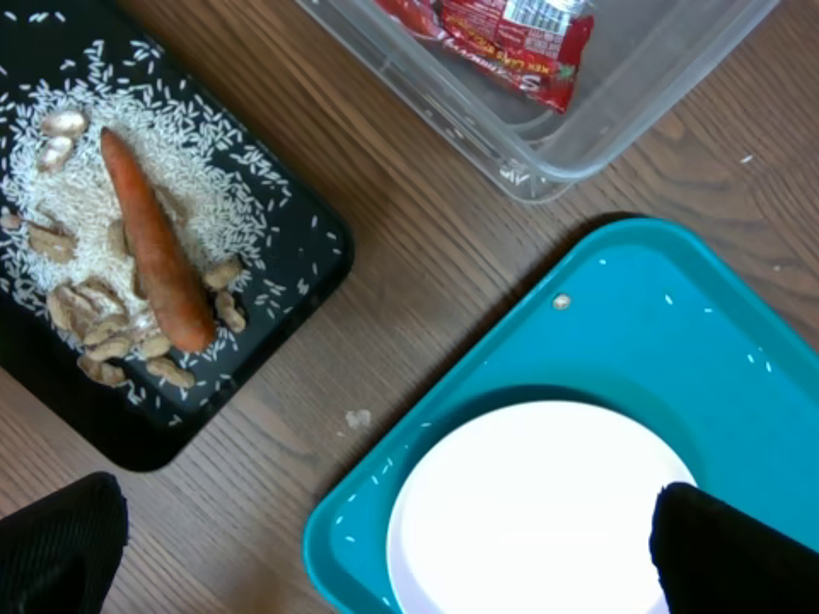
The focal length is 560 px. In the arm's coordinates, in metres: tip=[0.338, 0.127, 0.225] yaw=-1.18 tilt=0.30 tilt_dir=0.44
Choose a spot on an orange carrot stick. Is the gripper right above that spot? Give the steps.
Orange carrot stick: at (168, 273)
Going straight down, the gripper lands at: (396, 305)
Gap right in the picture ≈ -0.124 m
Gap up in the picture ≈ 0.020 m
Picture right, in the arm's axes = (cos(yaw), sin(yaw)) = (cos(-1.18), sin(-1.18)) = (0.381, -0.925)
Picture up, in the arm's axes = (-sin(yaw), cos(yaw)) = (0.925, 0.381)
Move = gap right × picture right + gap up × picture up = -0.124 × (0.381, -0.925) + 0.020 × (0.925, 0.381) = (-0.029, 0.122) m
Target = tip + move = (0.338, 0.127) + (-0.029, 0.122) = (0.309, 0.249) m
Distance to move = √((-0.029)² + 0.122²) = 0.125 m
Lined up (within 0.02 m)? 0.125 ≥ 0.02, so no
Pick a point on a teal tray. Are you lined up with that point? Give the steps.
Teal tray: at (667, 348)
Going straight down, the gripper lands at: (396, 305)
Gap right in the picture ≈ 0.156 m
Gap up in the picture ≈ -0.022 m
Picture right, in the arm's axes = (cos(yaw), sin(yaw)) = (cos(-1.18), sin(-1.18)) = (0.381, -0.925)
Picture up, in the arm's axes = (-sin(yaw), cos(yaw)) = (0.925, 0.381)
Move = gap right × picture right + gap up × picture up = 0.156 × (0.381, -0.925) + (-0.022) × (0.925, 0.381) = (0.039, -0.153) m
Target = tip + move = (0.338, 0.127) + (0.039, -0.153) = (0.377, -0.026) m
Distance to move = √(0.039² + (-0.153)²) = 0.158 m
Lined up (within 0.02 m)? 0.158 ≥ 0.02, so no
